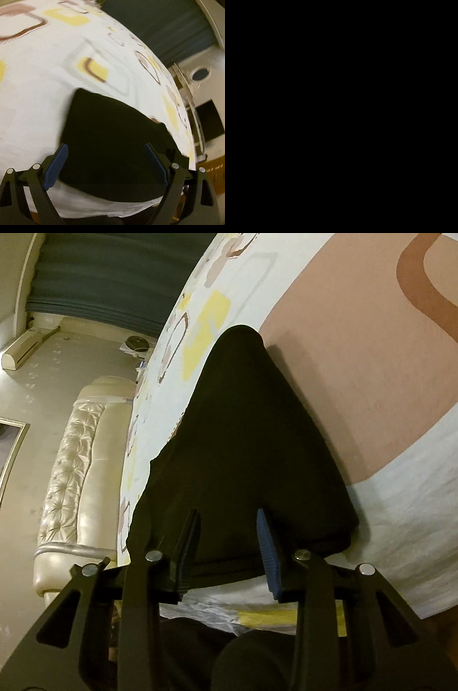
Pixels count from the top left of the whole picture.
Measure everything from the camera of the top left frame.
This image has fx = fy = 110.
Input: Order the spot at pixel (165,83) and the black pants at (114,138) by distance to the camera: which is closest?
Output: black pants at (114,138)
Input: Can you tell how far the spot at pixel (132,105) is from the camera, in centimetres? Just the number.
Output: 30
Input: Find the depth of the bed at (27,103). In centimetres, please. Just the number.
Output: 12
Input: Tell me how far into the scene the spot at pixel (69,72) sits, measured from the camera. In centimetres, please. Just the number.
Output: 20
